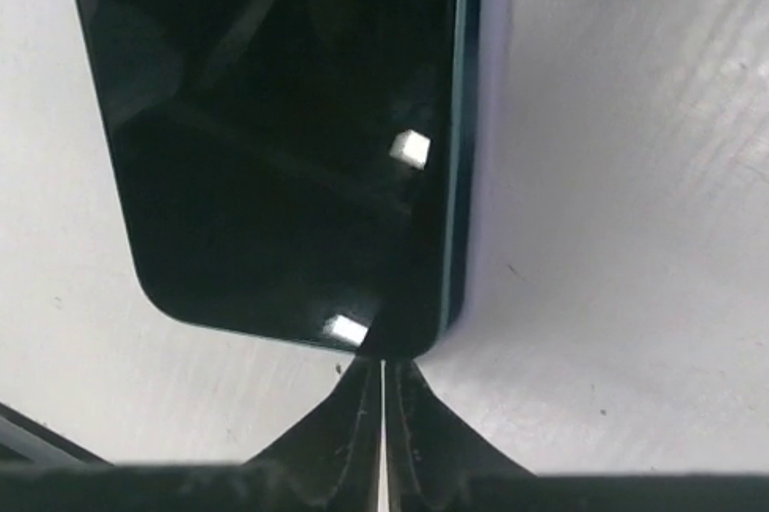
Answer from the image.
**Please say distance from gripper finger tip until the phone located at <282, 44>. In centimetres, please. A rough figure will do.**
7

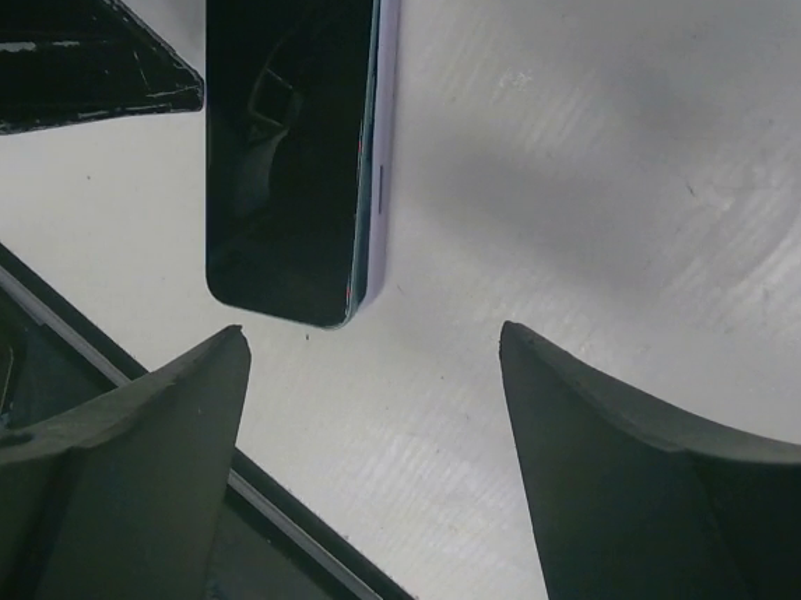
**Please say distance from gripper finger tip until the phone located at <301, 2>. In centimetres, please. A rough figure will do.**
13

